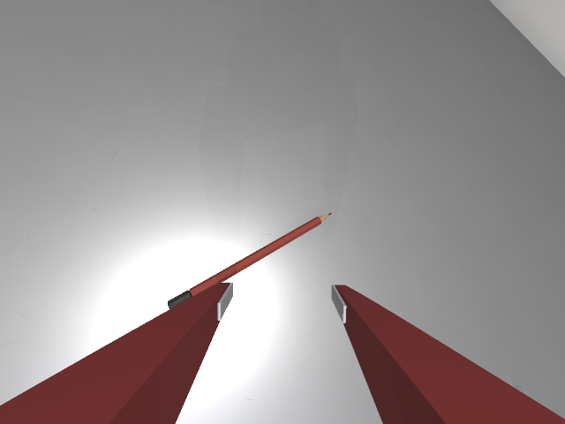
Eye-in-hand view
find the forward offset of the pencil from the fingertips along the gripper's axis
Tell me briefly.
Approx. 1.6cm.
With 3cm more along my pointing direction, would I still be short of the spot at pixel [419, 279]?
Yep
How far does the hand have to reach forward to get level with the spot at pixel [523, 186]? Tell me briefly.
Something like 18.4cm.
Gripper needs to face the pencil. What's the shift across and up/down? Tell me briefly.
Roughly 2.6cm to the left and 1.5cm up.
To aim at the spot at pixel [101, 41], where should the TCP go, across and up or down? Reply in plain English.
Needs 17.7cm to the left and 21.5cm up to point at the spot at pixel [101, 41].
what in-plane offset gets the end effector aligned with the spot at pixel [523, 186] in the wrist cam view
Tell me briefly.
Correction is 34.8cm to the right and 7.8cm up.
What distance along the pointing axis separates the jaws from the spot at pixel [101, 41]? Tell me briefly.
It's 8.2cm.
